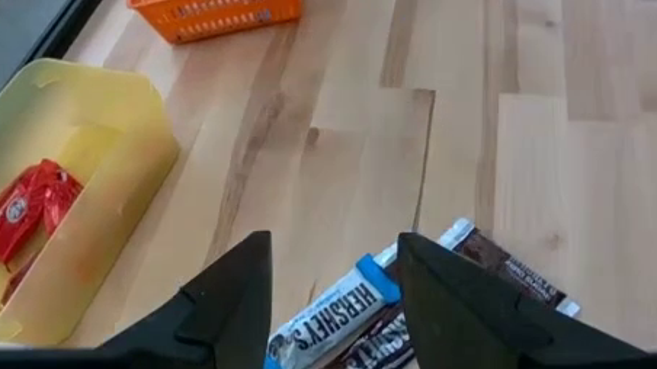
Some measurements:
Query: Camera distance of the spot at (230,230) in millimetres?
Result: 315
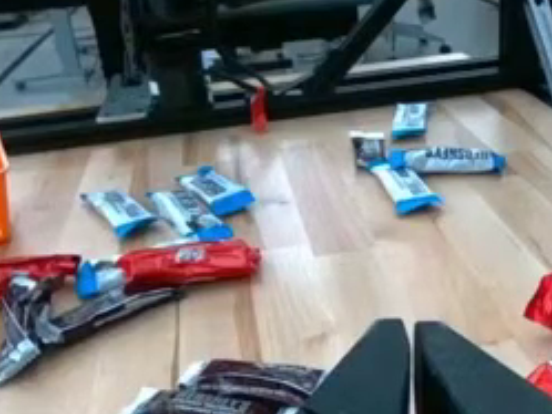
Query: Camera distance of the spot at (320,297) in millimetres?
Result: 425
